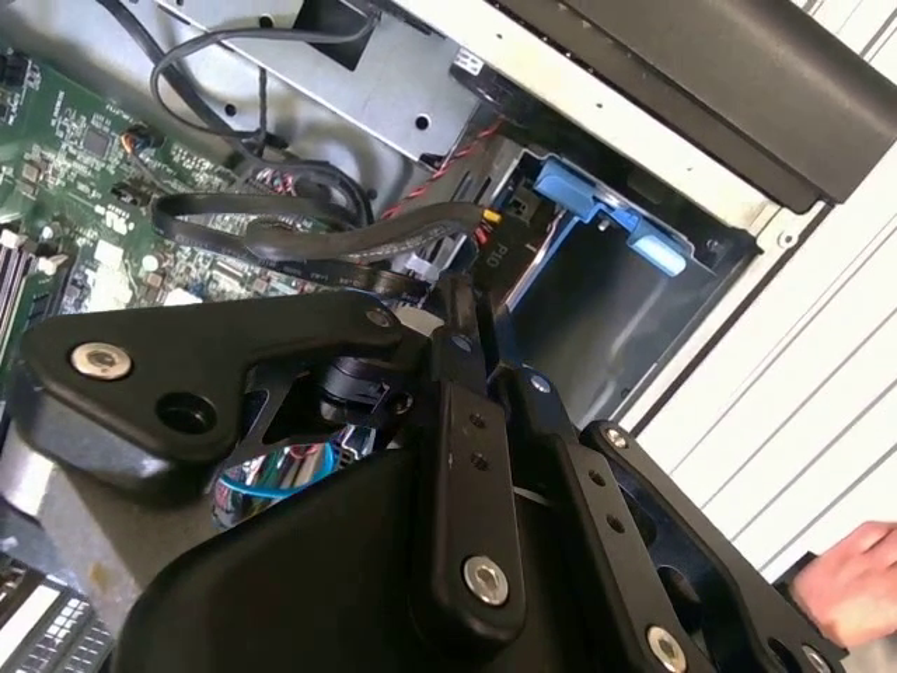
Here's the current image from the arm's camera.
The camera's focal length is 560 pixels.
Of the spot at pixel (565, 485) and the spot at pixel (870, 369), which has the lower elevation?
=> The one that's lower is the spot at pixel (870, 369).
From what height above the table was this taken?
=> The camera is 30.1 cm above the table.
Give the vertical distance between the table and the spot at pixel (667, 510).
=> The spot at pixel (667, 510) is 22.0 cm above the table.
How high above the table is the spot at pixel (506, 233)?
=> Measured up from the table, the spot at pixel (506, 233) is at 14.5 cm.
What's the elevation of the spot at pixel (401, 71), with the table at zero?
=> The spot at pixel (401, 71) is 9.0 cm above the table.
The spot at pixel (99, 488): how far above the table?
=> Relative to the table, the height of the spot at pixel (99, 488) is 24.9 cm.
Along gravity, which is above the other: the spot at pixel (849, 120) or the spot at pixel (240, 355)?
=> The one that's higher is the spot at pixel (240, 355).
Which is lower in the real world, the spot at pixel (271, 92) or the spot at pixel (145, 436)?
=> The one that's lower is the spot at pixel (271, 92).
